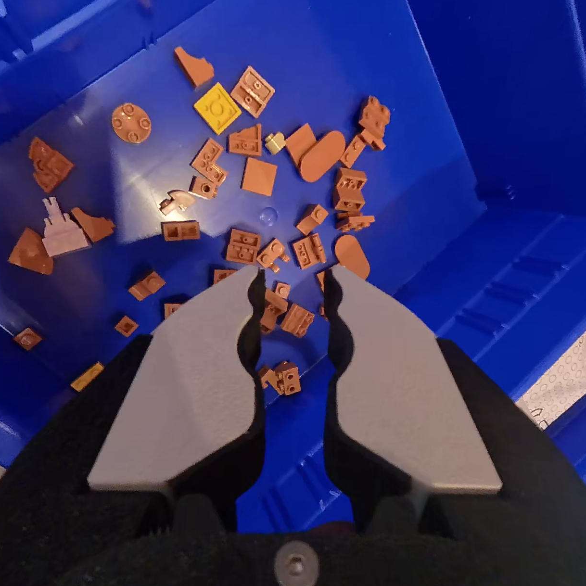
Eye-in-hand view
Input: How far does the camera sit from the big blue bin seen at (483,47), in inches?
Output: 7.8 inches
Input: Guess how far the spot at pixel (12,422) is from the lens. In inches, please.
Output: 5.6 inches
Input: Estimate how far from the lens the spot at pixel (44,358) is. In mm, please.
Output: 183 millimeters
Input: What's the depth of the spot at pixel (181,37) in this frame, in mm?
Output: 175 millimeters
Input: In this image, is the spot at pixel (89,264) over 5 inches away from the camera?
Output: Yep
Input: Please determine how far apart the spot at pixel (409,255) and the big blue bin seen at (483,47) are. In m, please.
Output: 0.115 meters
